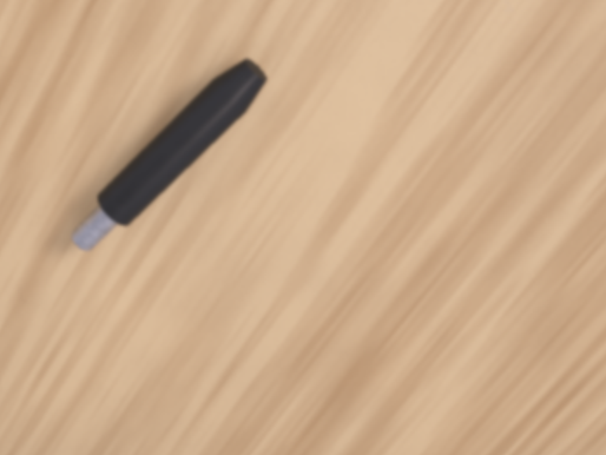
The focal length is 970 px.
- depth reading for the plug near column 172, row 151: 18 cm
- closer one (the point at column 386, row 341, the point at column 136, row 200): The point at column 136, row 200
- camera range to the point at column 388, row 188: 20 cm
